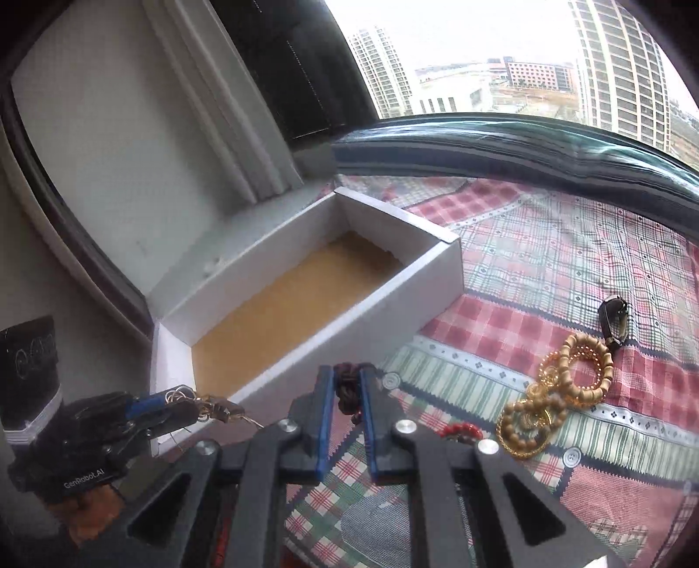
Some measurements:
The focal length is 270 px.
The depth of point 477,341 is 30.3 cm.
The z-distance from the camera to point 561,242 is 33.1 cm.
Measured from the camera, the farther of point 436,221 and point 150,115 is point 150,115.
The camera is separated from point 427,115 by 60.2 cm.
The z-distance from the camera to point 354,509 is 22.3 cm.
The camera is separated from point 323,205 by 50.0 cm.
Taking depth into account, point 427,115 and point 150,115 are 102.4 cm apart.
